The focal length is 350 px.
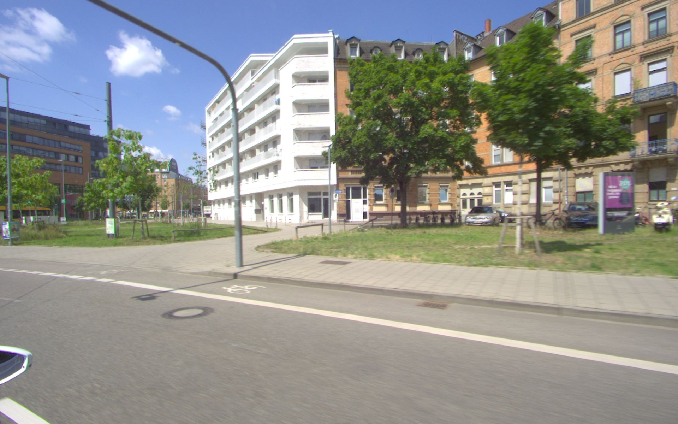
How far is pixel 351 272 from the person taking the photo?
857cm

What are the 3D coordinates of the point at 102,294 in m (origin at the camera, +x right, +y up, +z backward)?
(-4.83, -1.49, -7.07)

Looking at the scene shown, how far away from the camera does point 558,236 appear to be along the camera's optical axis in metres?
14.5

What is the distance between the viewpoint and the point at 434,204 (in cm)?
3736

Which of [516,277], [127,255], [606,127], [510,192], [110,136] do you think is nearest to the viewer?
[516,277]

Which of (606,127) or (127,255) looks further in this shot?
(606,127)

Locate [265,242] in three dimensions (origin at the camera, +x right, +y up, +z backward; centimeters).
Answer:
(-335, -105, -1568)

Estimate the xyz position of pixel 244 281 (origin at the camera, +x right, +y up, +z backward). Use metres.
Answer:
(-2.31, -1.48, -8.47)

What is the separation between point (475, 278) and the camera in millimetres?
7553

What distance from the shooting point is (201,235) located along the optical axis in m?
21.8

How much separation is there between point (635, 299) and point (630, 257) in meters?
4.58

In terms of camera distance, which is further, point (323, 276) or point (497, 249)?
point (497, 249)

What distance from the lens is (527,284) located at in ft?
22.2

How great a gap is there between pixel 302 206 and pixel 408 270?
2915 cm

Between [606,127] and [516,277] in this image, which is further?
[606,127]

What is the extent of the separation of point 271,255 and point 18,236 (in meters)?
16.8

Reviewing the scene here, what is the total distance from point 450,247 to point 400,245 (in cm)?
186

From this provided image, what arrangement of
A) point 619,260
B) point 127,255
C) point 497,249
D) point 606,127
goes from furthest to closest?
point 606,127 > point 127,255 > point 497,249 > point 619,260

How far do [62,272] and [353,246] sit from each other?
30.1 ft

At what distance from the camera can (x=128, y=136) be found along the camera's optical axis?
62.9ft

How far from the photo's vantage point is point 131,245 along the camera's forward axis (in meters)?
17.0

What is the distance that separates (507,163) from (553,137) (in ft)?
85.8

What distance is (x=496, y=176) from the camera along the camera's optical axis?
111 ft
